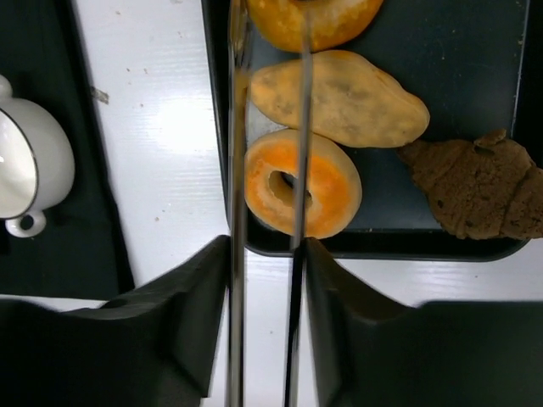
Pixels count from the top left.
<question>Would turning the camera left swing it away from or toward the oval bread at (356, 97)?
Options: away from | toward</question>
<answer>away from</answer>
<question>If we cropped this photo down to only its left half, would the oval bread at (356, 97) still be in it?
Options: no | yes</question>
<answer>no</answer>
